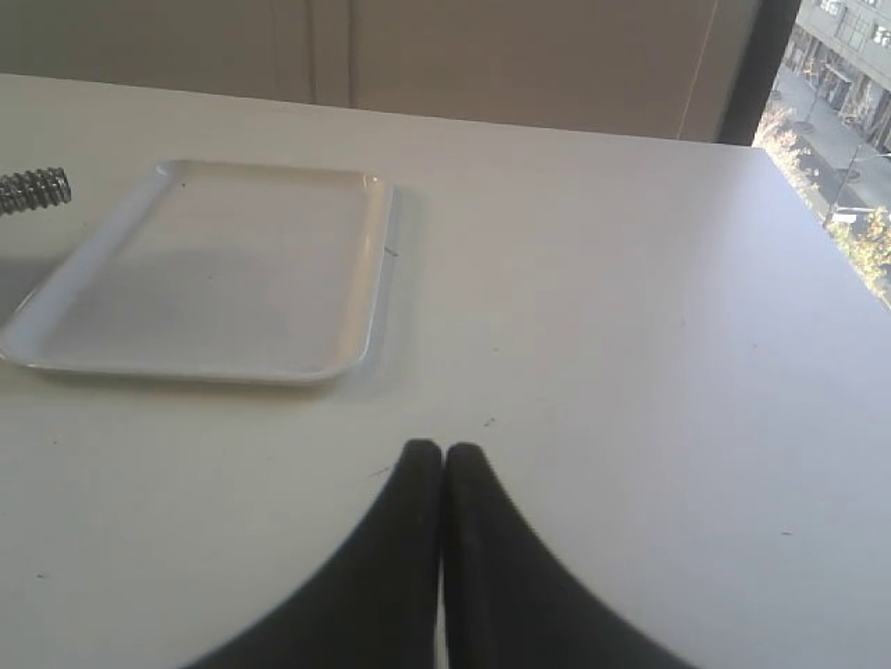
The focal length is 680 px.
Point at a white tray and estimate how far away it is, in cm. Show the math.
Position in the image: (227, 272)
Edges: (66, 262), (377, 282)
Size in pixels = sqrt((377 - 66)^2 + (282 - 262)^2) = 312 px
True size ≈ 19.3 cm
Depth = focal length * true size / size in pixels = 680 * 19.3 / 312 = 42.1 cm
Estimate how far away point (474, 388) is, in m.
0.363
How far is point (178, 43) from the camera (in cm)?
76.1
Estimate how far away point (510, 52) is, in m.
0.761
